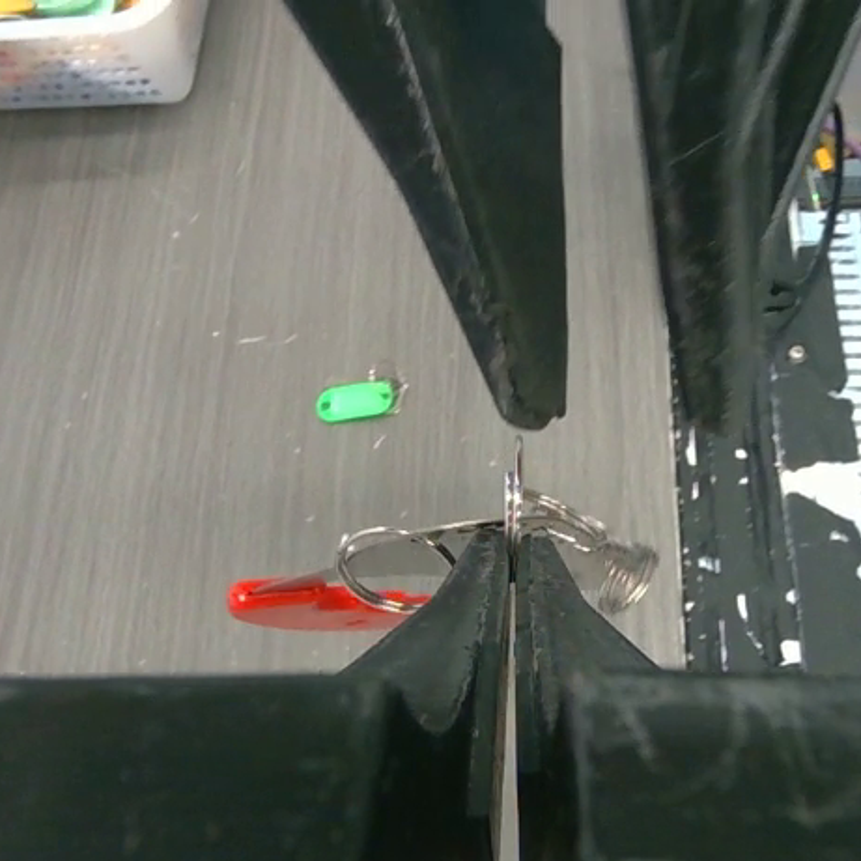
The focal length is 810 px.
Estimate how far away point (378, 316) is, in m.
0.52
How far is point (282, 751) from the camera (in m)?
0.03
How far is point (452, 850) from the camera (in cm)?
6.3
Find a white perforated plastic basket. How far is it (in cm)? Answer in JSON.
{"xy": [99, 60], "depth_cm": 53.0}
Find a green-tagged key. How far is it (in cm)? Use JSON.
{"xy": [359, 400], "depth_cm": 49.6}
